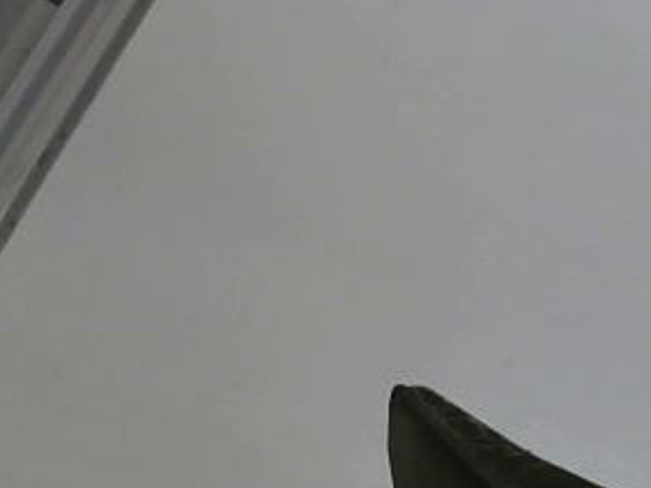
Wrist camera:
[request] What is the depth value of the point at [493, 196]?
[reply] 0.477m
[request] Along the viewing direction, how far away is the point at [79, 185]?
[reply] 0.450m
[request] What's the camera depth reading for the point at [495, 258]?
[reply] 0.466m
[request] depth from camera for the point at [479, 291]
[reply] 0.460m
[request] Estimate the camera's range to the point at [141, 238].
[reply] 0.445m
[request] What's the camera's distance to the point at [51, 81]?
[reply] 0.484m
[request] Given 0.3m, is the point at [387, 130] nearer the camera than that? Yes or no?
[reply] no
